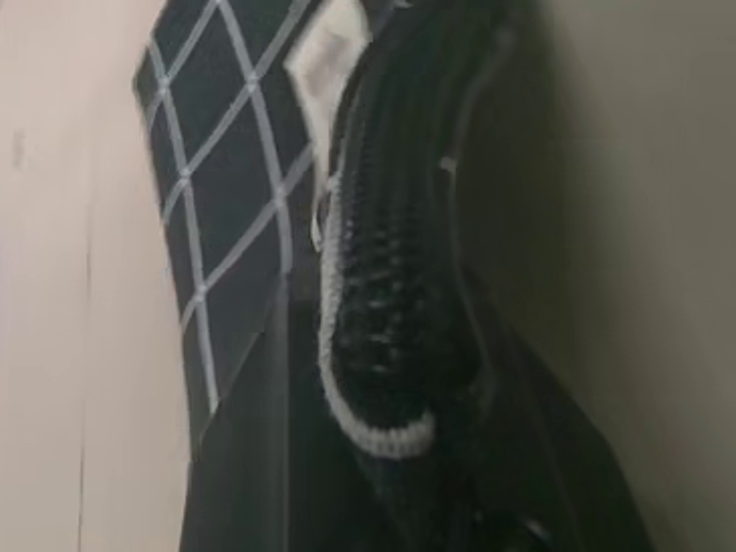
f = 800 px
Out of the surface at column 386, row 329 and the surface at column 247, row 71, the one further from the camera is the surface at column 247, row 71.
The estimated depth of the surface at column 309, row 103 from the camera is 6.4 in.
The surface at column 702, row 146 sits 3.9 in from the camera.
